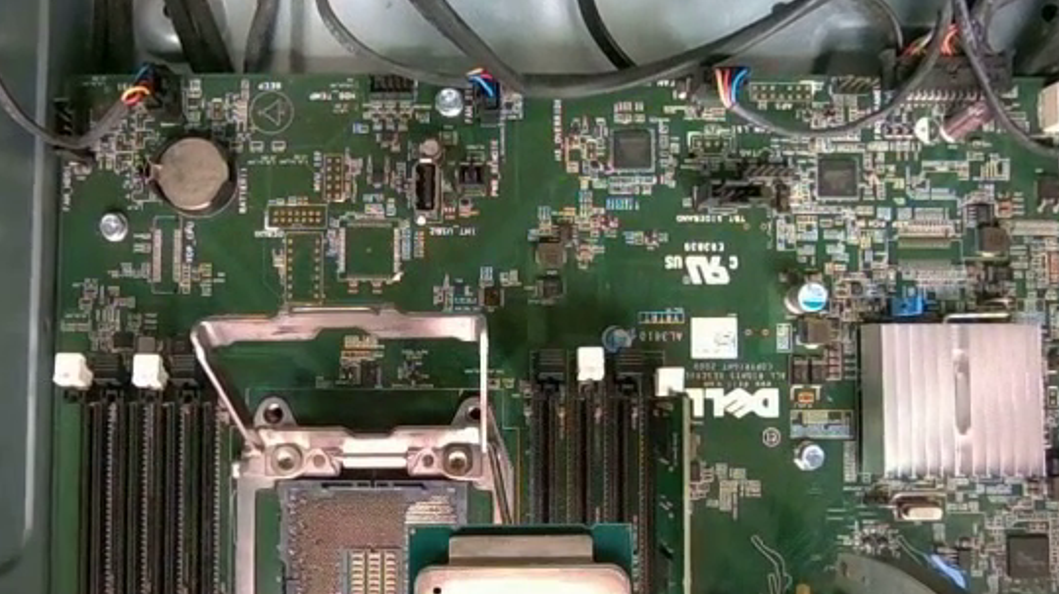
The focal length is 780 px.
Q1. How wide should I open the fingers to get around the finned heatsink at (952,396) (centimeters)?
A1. 4.5 centimeters

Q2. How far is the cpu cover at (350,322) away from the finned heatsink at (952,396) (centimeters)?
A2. 16.2 centimeters

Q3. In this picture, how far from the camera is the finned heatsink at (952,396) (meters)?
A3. 0.203 meters

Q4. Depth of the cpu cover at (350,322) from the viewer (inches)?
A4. 8.4 inches

